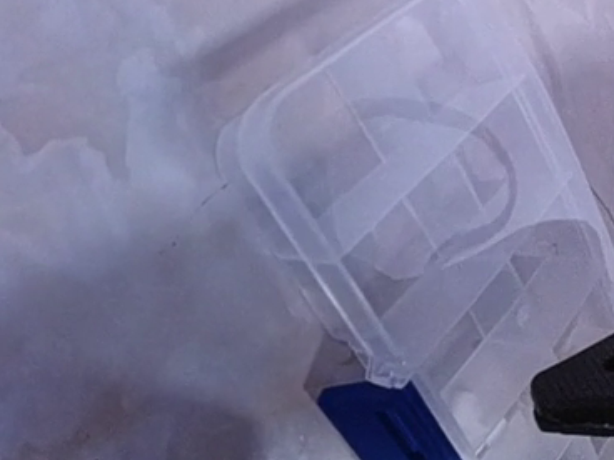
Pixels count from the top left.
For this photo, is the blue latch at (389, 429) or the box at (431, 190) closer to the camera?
The blue latch sits closer.

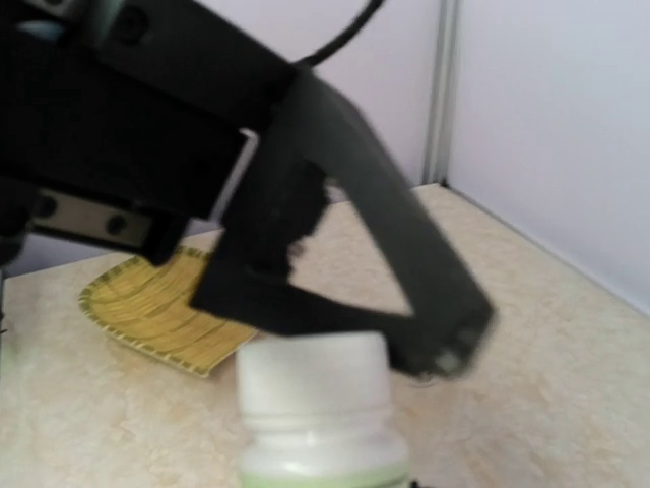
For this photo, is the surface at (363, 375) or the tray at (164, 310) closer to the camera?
The surface at (363, 375) sits closer.

